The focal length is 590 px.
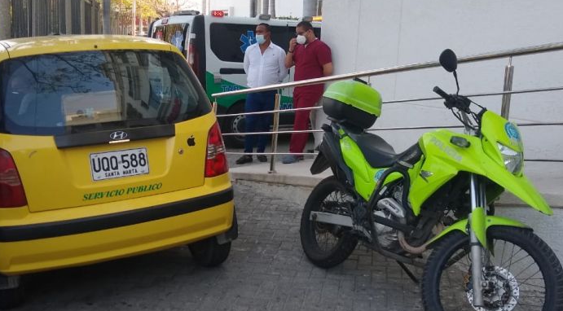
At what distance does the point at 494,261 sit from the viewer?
3.17 metres

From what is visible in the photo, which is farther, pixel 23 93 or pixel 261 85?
pixel 261 85

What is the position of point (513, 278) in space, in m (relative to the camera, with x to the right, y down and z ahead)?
(1.17, 0.62, 2.99)

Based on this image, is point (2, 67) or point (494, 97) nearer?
point (2, 67)

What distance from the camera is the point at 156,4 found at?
66831 millimetres

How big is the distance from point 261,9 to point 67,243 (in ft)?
120

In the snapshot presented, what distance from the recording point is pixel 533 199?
2.93m

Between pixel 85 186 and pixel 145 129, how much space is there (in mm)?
496

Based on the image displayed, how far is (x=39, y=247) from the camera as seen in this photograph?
3.32m

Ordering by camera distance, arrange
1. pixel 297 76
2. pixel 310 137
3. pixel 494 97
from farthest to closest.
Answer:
1. pixel 310 137
2. pixel 297 76
3. pixel 494 97

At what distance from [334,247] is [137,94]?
1.73 metres

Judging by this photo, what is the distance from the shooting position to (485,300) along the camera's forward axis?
3.03 metres

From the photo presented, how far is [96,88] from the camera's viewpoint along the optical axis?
3694mm

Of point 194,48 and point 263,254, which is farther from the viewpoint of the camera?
point 194,48

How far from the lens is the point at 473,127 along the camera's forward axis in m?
3.26

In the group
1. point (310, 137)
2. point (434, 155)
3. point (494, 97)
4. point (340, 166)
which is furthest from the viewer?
point (310, 137)

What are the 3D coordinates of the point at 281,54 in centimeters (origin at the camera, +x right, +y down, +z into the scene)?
(0, -134, 781)

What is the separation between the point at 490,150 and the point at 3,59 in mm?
2878

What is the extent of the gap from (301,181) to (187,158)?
2294 mm

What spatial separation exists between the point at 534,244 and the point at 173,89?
7.83ft

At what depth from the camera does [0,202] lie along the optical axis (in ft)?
10.8

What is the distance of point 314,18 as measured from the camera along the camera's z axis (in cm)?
1406

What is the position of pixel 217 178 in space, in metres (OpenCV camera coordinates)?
(-0.43, 0.15, 3.92)
